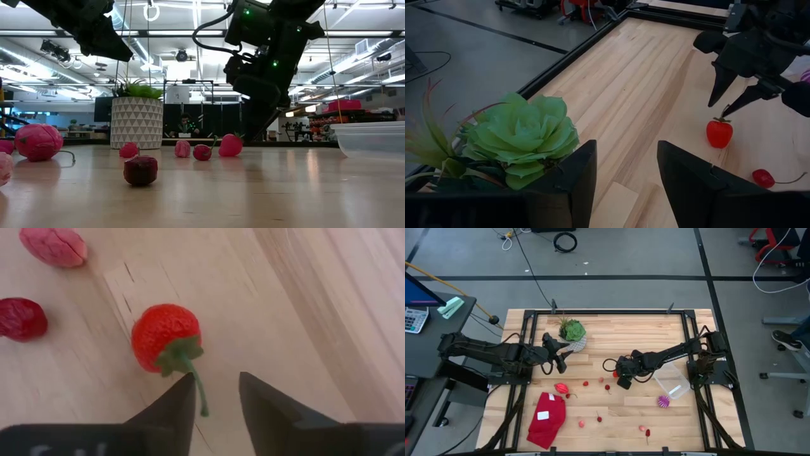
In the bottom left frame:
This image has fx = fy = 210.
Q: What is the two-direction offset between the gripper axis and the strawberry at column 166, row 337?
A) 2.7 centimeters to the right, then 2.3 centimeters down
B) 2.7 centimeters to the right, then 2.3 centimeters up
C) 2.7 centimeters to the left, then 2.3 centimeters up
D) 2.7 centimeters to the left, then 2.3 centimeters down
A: C
